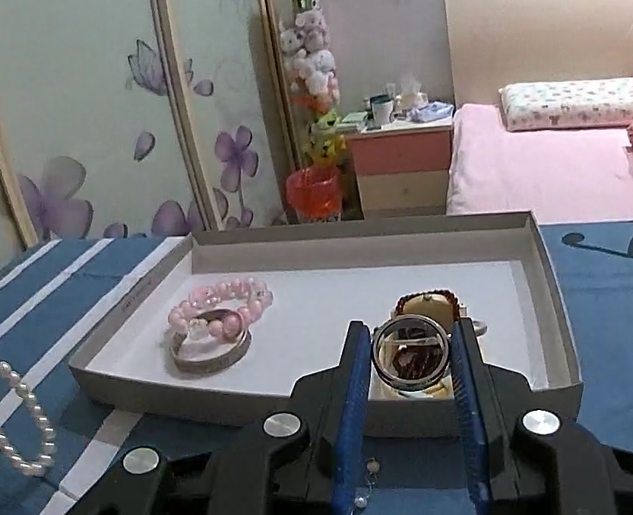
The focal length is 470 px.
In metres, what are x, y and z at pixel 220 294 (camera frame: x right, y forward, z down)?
(-0.081, 0.390, 0.031)

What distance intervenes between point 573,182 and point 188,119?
1305 millimetres

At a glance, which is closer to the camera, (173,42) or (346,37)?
(173,42)

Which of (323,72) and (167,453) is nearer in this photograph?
(167,453)

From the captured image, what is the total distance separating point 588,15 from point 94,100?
6.544 feet

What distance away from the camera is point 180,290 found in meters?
0.436

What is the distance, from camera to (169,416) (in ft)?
0.948

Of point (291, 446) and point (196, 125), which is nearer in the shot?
point (291, 446)

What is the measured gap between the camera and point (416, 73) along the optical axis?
208.3 cm

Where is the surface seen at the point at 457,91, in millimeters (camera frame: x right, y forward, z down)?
(631, 1994, -763)

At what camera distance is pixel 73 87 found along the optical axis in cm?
113.7

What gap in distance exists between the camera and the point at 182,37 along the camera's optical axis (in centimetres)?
155.5

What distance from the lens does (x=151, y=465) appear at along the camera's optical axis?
0.226ft

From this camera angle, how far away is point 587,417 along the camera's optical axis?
0.688 feet

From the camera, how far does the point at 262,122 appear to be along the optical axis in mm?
2169

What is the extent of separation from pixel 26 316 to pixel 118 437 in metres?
0.271

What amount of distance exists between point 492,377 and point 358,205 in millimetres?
2169
